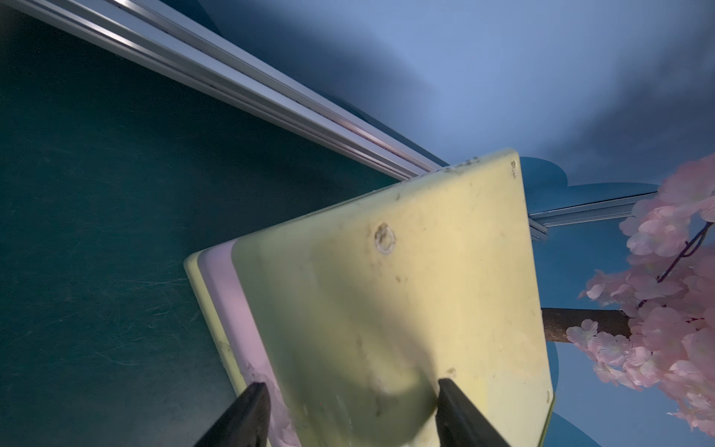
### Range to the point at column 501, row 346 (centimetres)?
roughly 13.7 centimetres

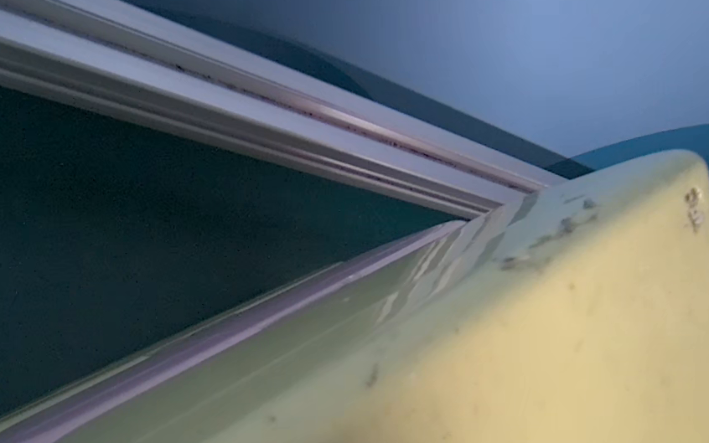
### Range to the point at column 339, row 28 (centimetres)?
roughly 31.3 centimetres

